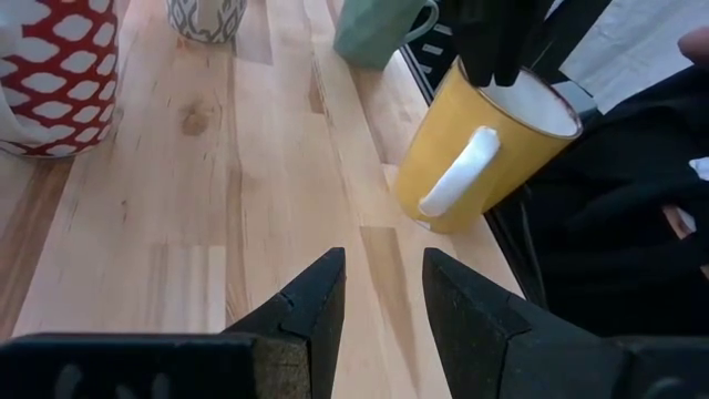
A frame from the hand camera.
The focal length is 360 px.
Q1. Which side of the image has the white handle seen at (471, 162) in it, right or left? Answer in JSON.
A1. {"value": "right"}

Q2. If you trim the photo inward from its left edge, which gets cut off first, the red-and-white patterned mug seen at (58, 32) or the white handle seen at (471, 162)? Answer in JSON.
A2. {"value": "the red-and-white patterned mug"}

